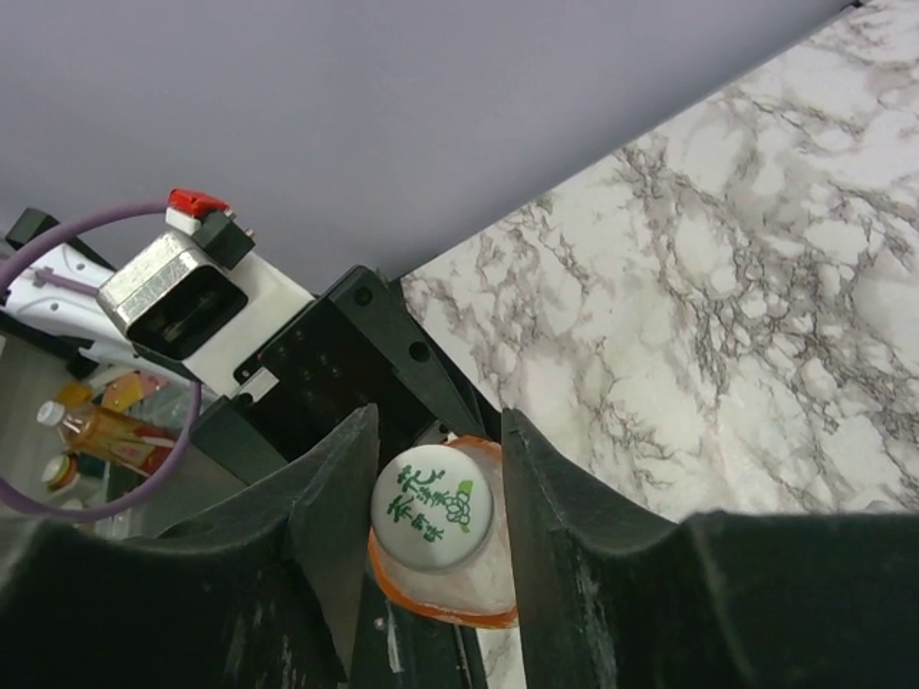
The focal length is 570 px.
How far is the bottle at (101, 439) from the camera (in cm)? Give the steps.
Physical span: about 6.6 cm
Edges: (95, 455), (112, 411)
Apparent span = sqrt((112 - 95)^2 + (455 - 411)^2) = 47 px
Distance from the camera = focal length * physical span / apparent span = 570 * 6.6 / 47 = 80.0 cm
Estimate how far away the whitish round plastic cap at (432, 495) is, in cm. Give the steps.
Physical span: about 2.8 cm
Edges: (432, 445), (432, 570)
Apparent span = 570 - 445 = 125 px
Distance from the camera = focal length * physical span / apparent span = 570 * 2.8 / 125 = 12.8 cm
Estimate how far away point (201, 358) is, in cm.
23.6
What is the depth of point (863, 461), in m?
0.434
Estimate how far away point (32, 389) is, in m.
2.254
